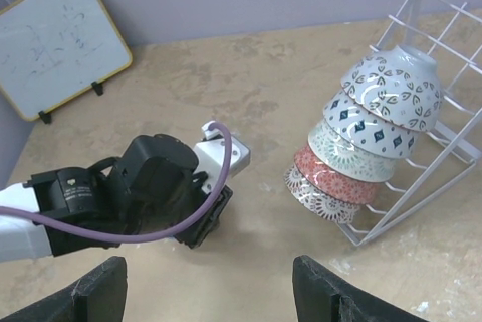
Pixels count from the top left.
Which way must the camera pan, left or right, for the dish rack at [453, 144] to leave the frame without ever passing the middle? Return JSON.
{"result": "left"}
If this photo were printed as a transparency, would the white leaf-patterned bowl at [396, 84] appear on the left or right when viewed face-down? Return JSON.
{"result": "left"}
